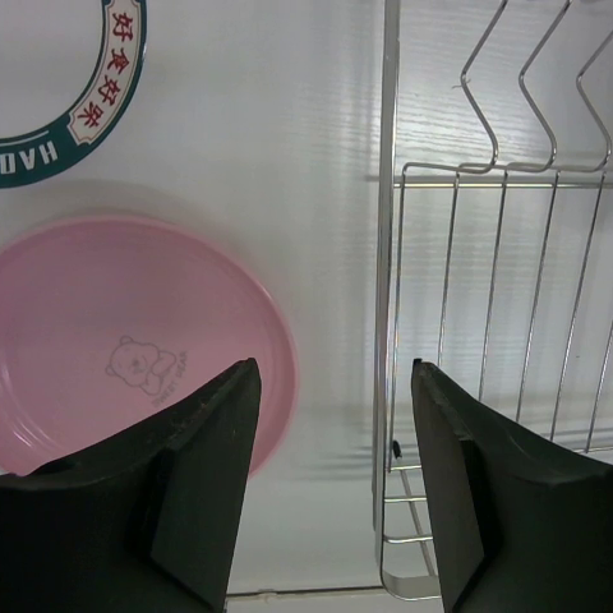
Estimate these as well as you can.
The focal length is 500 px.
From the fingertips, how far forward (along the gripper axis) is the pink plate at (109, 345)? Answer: 9.8 cm forward.
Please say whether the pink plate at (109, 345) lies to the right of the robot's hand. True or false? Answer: False
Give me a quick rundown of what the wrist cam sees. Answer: A pink plate sits on a pale surface at the left, with part of a white round item with a dark green rim above it. A metal wire rack takes up the right side. Two black gripper fingers reach in from the bottom.
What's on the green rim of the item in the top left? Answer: It has red Chinese characters on a light panel, plus white Latin letters.
